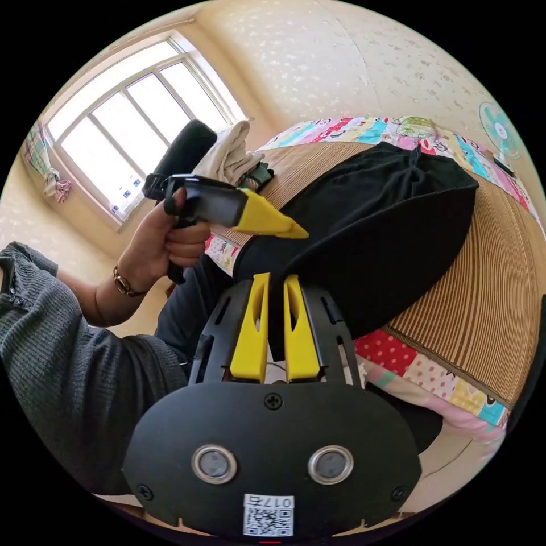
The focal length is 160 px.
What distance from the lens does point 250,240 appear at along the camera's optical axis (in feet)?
1.315

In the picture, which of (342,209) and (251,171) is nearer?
(342,209)

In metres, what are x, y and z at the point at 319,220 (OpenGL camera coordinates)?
(0.112, 0.140, -0.361)

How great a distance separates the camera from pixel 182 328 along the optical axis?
371 millimetres

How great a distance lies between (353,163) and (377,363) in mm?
583

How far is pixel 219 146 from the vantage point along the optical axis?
387 mm

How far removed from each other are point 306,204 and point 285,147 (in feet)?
2.529

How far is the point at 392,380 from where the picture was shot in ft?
0.584

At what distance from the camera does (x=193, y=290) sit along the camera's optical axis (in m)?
0.442

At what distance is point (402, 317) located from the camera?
20.0 cm

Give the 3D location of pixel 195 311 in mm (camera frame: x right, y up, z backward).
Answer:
(-217, -91, -410)

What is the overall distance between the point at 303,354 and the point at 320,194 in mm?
451

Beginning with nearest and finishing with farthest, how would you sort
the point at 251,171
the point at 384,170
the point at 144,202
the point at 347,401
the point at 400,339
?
the point at 347,401 < the point at 400,339 < the point at 384,170 < the point at 251,171 < the point at 144,202

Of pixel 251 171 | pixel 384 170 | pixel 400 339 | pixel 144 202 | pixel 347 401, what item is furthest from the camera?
pixel 144 202

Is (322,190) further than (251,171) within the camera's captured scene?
No

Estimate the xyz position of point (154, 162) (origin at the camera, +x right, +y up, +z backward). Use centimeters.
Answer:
(-114.7, 111.2, -102.9)

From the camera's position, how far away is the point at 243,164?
0.511 metres

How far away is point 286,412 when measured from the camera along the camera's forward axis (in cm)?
4.1

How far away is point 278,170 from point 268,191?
19.6cm

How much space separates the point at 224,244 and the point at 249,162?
1.158ft

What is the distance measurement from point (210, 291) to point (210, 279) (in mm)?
42

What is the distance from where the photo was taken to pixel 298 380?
5.8 centimetres
